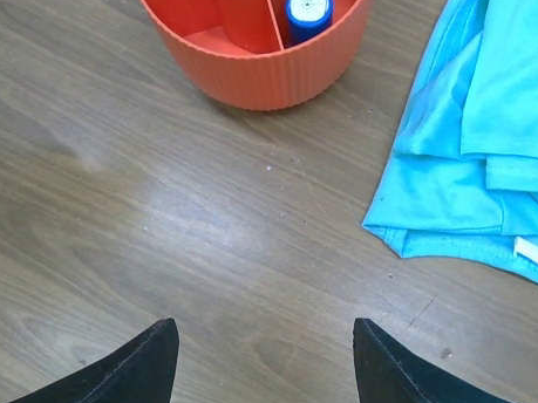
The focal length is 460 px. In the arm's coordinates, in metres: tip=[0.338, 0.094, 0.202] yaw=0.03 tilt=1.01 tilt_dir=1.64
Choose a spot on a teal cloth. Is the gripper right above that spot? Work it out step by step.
Teal cloth: pixel (537, 115)
Going straight down, the gripper lands at: (291, 331)
Offset right in the image ~ 0.179 m
Offset up in the image ~ 0.148 m
Image right, in the arm's axes = (cos(yaw), sin(yaw)) = (cos(0.03), sin(0.03)) = (1.000, 0.030)
Image up, in the arm's axes = (-sin(yaw), cos(yaw)) = (-0.030, 1.000)
Move = offset right * image right + offset up * image up = 0.179 * (1.000, 0.030) + 0.148 * (-0.030, 1.000) = (0.175, 0.153) m
New position = tip + move = (0.338, 0.094) + (0.175, 0.153) = (0.513, 0.247) m
Distance to move = sqrt(0.175**2 + 0.153**2) = 0.232 m
Lined up (within 0.02 m)? 0.232 >= 0.02, so no
